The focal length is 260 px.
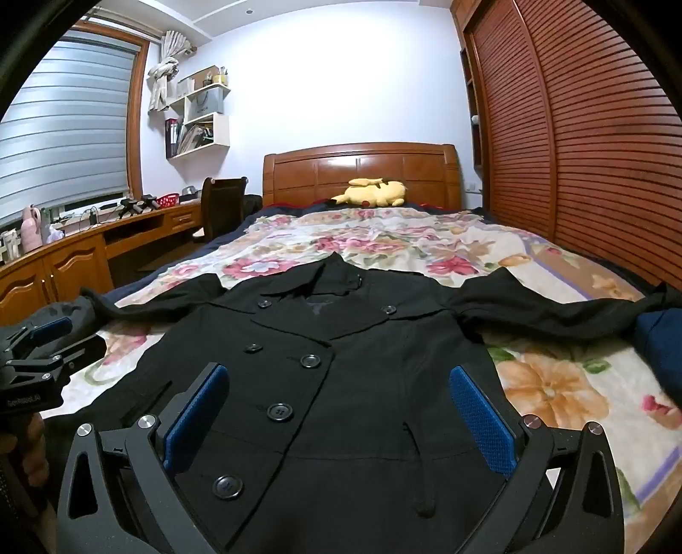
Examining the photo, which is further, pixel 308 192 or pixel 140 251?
pixel 308 192

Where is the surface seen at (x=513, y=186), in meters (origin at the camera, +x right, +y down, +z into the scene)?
(0.937, -0.551, 1.083)

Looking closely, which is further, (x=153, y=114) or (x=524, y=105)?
(x=153, y=114)

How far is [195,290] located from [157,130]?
2.076 m

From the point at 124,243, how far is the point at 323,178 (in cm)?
141.3

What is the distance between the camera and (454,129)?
1.593m

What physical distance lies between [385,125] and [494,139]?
2.736 feet

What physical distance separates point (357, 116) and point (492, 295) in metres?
1.970

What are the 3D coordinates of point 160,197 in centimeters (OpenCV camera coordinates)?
(-138.3, -73.0, 163.2)

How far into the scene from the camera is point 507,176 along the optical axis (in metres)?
1.125

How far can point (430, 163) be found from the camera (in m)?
1.677

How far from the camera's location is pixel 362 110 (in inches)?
65.62

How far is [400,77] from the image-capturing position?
150.7 cm

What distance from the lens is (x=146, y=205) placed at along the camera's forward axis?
1369 millimetres

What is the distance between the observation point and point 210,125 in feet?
5.524

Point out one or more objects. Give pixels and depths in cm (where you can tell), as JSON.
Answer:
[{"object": "black double-breasted coat", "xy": [341, 384]}, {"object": "floral bedspread", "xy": [384, 239]}, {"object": "yellow plush toy", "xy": [371, 192], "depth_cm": 160.2}, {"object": "dark blue cloth", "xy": [661, 337]}]

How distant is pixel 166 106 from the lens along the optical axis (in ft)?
4.455

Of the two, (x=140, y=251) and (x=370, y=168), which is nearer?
(x=140, y=251)
